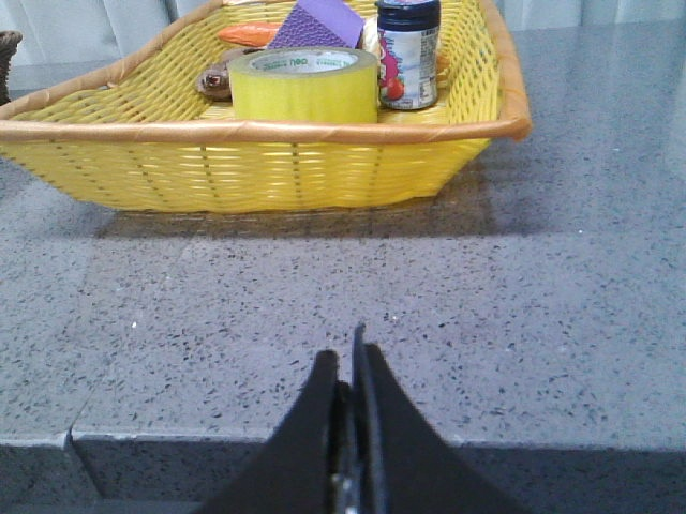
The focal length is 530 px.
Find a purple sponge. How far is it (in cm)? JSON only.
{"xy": [316, 21], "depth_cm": 43.7}
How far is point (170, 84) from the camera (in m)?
0.456
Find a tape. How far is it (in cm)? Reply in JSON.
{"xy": [306, 85], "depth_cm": 35.2}
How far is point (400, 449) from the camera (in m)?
0.075
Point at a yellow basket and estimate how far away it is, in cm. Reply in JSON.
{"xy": [269, 161], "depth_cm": 26.9}
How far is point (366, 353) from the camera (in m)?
0.108
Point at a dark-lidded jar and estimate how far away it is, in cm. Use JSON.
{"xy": [407, 51], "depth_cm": 40.5}
